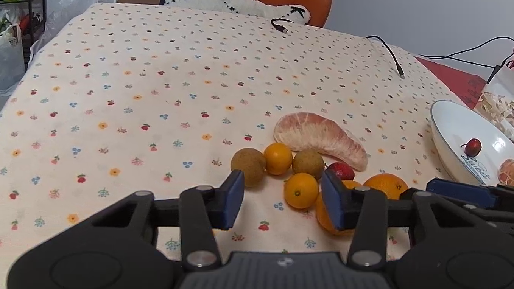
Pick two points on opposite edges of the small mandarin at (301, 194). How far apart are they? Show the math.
Real span: about 2.6 cm
Edge pixels: (301, 172), (301, 210)
Span in the image = 210 - 172 = 38 px
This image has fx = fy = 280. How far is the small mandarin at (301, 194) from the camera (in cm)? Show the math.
Depth = focal length * real span / span in the image = 280 * 2.6 / 38 = 19.2 cm
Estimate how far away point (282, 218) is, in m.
0.181
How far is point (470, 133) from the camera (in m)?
0.355
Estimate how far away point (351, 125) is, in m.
0.303
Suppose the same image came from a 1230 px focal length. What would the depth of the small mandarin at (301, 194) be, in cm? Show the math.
Depth = focal length * real span / span in the image = 1230 * 2.6 / 38 = 84.2 cm
